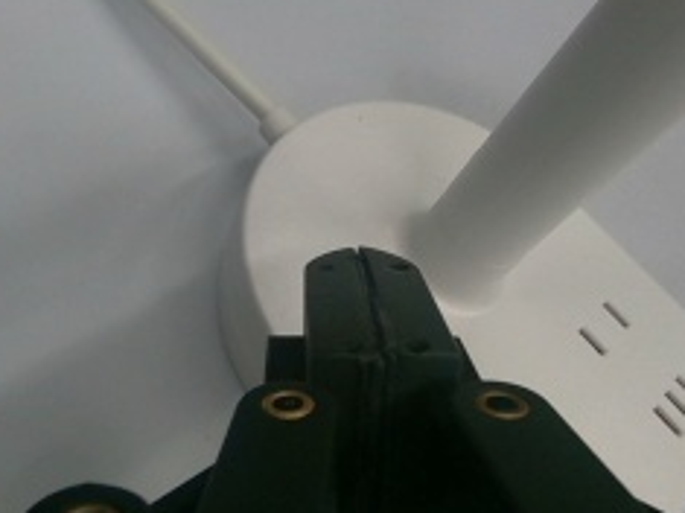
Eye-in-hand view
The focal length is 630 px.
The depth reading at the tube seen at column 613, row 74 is 3.8 inches.
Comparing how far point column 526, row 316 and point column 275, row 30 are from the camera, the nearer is point column 526, row 316.
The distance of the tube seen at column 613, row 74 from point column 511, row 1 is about 8.0 inches.
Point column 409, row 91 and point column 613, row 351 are 4.5 inches apart.
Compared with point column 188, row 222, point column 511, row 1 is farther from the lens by 4.4 inches.
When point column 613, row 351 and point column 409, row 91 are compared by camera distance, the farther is point column 409, row 91.
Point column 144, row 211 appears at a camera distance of 6.4 inches.
